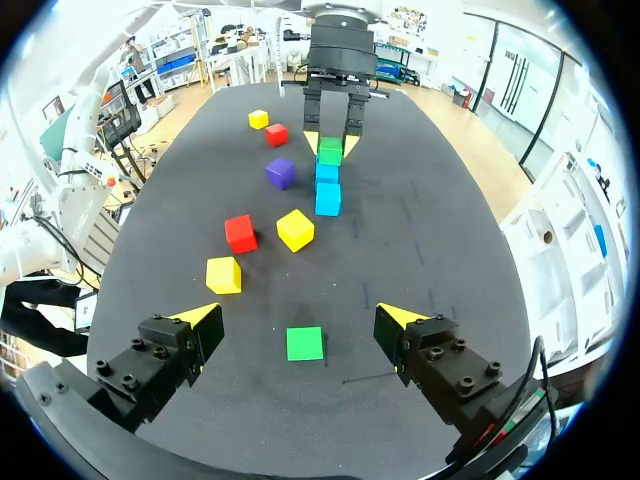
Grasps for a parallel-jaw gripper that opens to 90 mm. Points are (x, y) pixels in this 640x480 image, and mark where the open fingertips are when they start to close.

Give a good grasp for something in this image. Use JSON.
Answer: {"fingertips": [[279, 255], [310, 217]]}

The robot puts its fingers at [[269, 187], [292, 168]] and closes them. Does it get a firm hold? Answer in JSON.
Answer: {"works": true}

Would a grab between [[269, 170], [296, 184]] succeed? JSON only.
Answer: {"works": true}

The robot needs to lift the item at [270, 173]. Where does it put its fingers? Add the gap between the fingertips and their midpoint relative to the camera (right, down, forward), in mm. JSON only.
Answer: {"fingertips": [[264, 192], [300, 166]], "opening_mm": 74, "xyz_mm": [-33, -80, 303]}

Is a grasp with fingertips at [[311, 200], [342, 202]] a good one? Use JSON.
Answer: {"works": true}

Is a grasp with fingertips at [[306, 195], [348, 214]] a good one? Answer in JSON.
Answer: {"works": true}

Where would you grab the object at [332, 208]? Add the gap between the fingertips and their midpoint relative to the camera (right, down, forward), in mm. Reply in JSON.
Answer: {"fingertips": [[307, 203], [346, 204]], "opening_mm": 52, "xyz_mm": [28, -38, 277]}

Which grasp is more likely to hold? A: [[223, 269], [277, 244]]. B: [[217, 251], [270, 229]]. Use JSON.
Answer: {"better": "B", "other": "slips"}

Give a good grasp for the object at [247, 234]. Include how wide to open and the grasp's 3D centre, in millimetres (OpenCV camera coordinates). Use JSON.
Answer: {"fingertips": [[223, 244], [264, 232]], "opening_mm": 52, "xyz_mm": [-76, 6, 247]}

